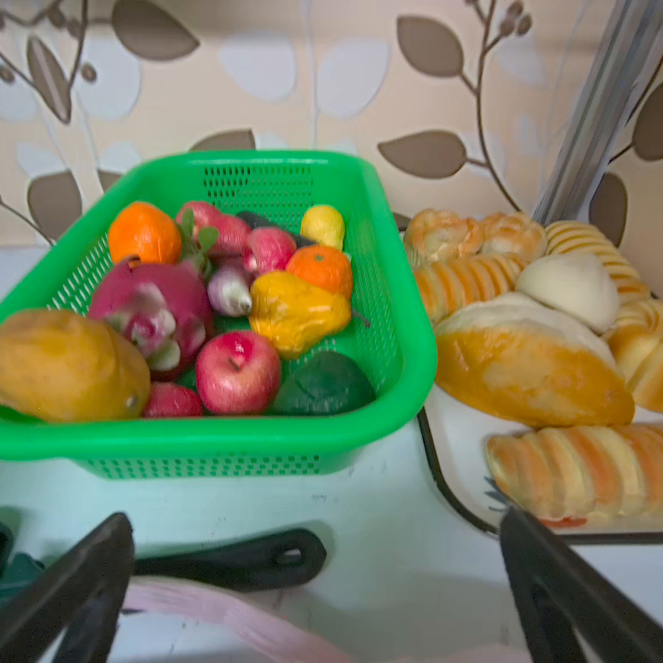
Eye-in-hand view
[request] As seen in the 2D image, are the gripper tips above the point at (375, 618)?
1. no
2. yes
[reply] 2
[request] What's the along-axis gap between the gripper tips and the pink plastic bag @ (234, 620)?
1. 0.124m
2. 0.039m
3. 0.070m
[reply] 2
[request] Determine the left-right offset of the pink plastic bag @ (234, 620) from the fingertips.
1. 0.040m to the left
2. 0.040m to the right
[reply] 1
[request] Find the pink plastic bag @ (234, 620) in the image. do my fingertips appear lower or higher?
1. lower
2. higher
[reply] 2
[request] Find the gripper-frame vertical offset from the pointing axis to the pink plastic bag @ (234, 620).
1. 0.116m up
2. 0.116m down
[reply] 2
